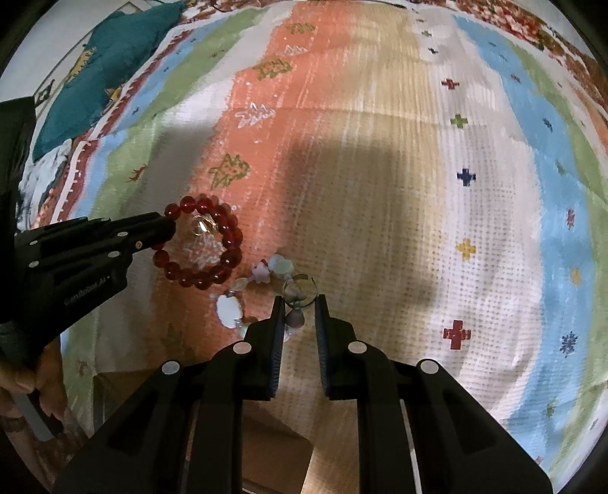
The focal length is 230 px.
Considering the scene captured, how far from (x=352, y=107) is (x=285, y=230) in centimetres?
12.7

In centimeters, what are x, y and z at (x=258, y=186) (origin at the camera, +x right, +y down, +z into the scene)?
(-3.4, -4.8, 17.3)

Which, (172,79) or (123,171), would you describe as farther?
(172,79)

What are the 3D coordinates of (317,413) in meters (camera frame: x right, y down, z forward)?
(0.009, 0.106, 0.124)

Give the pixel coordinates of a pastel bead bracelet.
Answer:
(262, 283)

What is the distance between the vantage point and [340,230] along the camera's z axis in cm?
15.2

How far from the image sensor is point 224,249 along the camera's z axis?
0.536 ft

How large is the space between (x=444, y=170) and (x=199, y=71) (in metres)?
0.350

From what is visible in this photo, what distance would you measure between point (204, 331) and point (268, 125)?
0.180 m

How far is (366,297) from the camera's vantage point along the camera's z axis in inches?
5.45

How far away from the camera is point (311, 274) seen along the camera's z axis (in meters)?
0.148

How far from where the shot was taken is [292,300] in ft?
0.409

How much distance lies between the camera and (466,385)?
0.340 ft

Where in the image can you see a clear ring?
[301,291]

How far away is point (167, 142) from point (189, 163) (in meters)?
0.061

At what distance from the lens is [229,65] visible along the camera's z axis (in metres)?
0.234

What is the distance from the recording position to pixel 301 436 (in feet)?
0.400

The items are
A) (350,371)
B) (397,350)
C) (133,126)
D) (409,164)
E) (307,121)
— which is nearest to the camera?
(350,371)

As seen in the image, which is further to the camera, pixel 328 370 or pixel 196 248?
pixel 196 248
